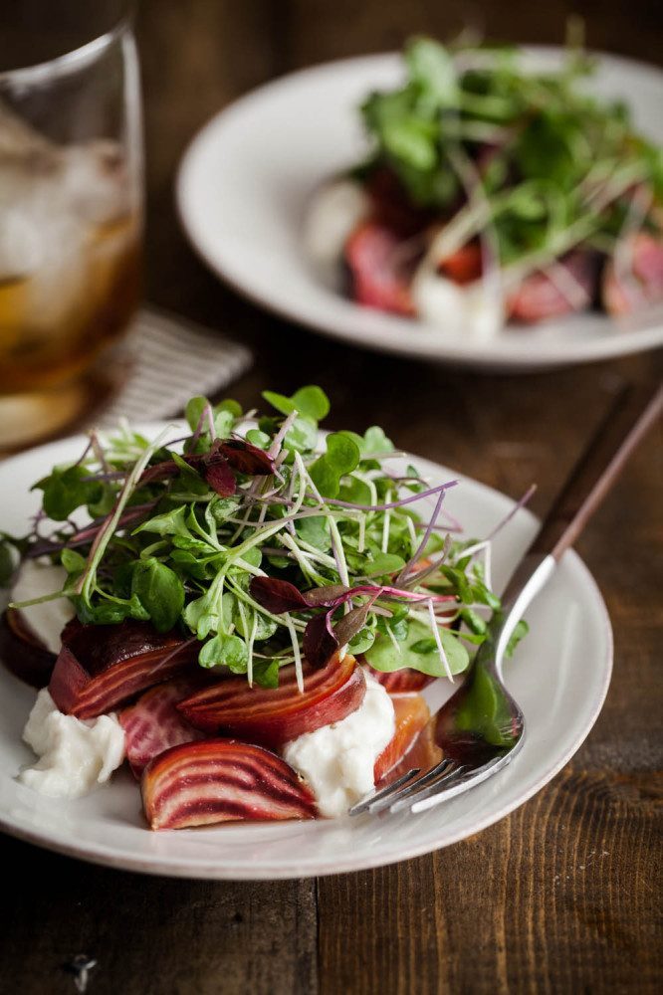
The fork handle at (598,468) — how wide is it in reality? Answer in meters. About 0.015 m, judging by the image.
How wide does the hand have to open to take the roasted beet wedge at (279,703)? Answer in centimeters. Approximately 2.0 cm.
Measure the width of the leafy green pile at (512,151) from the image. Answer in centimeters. The leafy green pile at (512,151): about 13.3 cm.
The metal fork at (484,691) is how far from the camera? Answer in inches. The camera is 22.1 in from the metal fork at (484,691).
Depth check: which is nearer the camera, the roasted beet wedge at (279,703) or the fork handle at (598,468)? the roasted beet wedge
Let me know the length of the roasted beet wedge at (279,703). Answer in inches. That's around 2.0 in.
